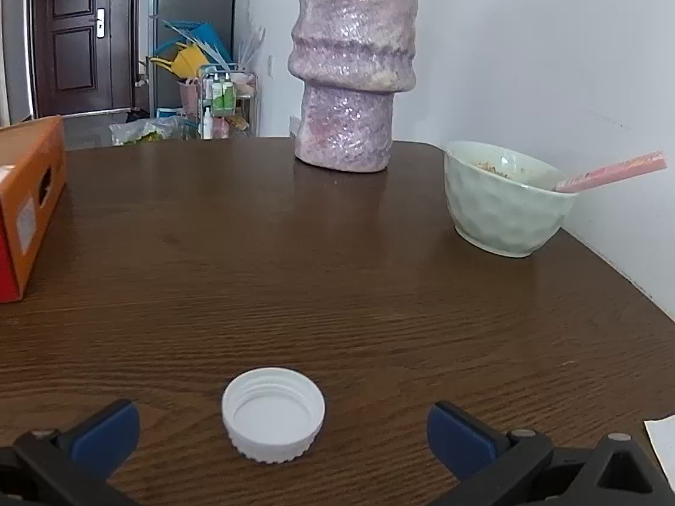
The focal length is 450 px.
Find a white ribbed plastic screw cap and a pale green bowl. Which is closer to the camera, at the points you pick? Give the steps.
White ribbed plastic screw cap: at (273, 415), depth: about 17.0 cm
Pale green bowl: at (504, 209), depth: about 29.3 cm
Depths: 17.0 < 29.3
Closer to the camera: white ribbed plastic screw cap
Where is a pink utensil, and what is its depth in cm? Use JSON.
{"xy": [611, 170], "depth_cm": 24.9}
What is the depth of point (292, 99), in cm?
137.8
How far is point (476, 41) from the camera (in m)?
0.48
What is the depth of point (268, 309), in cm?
25.3
